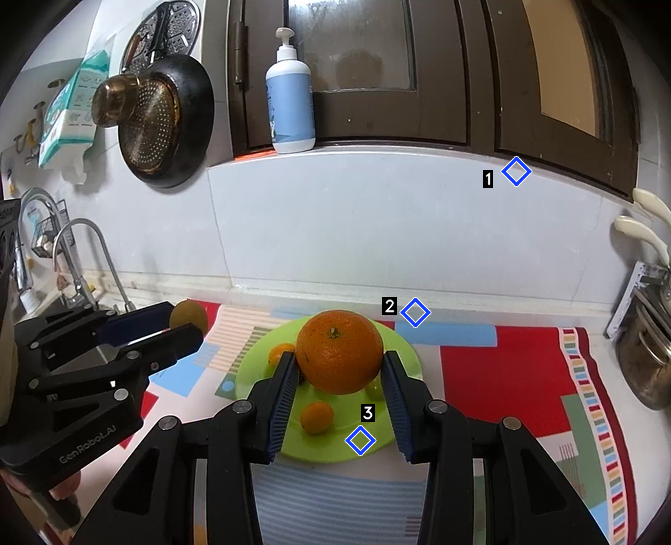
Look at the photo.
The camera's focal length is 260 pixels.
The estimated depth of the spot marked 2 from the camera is 35.5 centimeters.
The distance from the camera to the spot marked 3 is 21.8 centimeters.
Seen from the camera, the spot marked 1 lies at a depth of 23.8 centimeters.
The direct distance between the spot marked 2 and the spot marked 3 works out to 19.9 centimeters.
